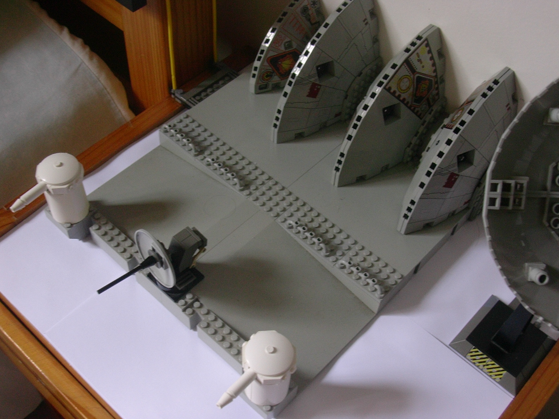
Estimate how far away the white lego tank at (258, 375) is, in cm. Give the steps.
Endpoints: (217, 405), (287, 338)
Physical span ≈ 6.5 cm
Span in pixels = √((287 - 217)² + (405 - 338)²) = 97 px
Focal length ≈ 730 px
Distance = focal length × physical span / span in pixels = 730 × 6.5 / 97 = 48.9 cm
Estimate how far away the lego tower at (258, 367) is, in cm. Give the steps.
Endpoints: (257, 332), (223, 406)
Physical span ≈ 5.5 cm
Span in pixels = √((257 - 223)² + (406 - 332)²) = 81 px
Distance = focal length × physical span / span in pixels = 730 × 5.5 / 81 = 49.6 cm
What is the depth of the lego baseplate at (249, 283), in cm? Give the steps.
Endpoints: (122, 171), (327, 363)
Physical span ≈ 22.9 cm
Span in pixels = √((327 - 122)² + (363 - 171)²) = 281 px
Distance = focal length × physical span / span in pixels = 730 × 22.9 / 281 = 59.5 cm
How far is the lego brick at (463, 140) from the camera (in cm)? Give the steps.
Endpoints: (506, 67), (418, 230)
Physical span ≈ 15.0 cm
Span in pixels = √((506 - 418)² + (230 - 67)²) = 185 px
Distance = focal length × physical span / span in pixels = 730 × 15.0 / 185 = 59.2 cm
